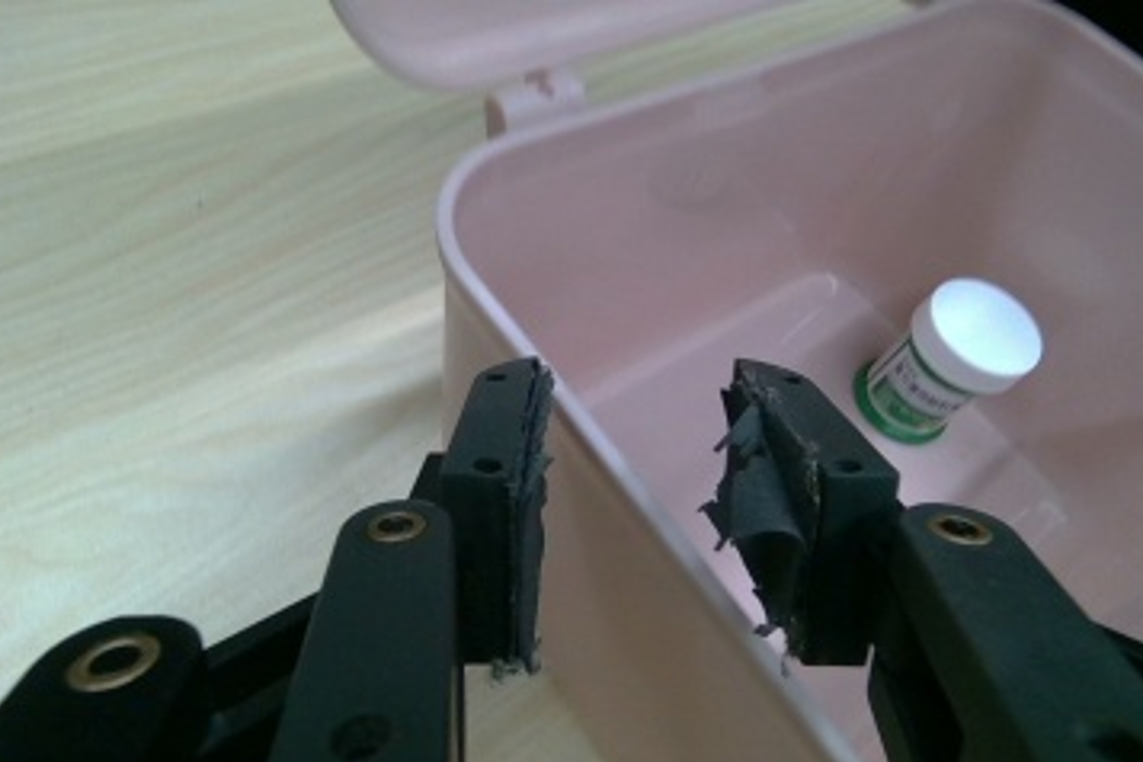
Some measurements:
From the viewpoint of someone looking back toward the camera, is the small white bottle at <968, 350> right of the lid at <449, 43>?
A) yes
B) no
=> B) no
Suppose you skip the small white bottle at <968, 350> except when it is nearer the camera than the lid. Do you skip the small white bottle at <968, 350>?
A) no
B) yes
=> B) yes
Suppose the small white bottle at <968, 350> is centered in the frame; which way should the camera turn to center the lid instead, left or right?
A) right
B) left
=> B) left
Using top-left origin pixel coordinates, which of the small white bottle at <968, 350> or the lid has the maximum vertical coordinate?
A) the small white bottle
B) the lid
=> A) the small white bottle
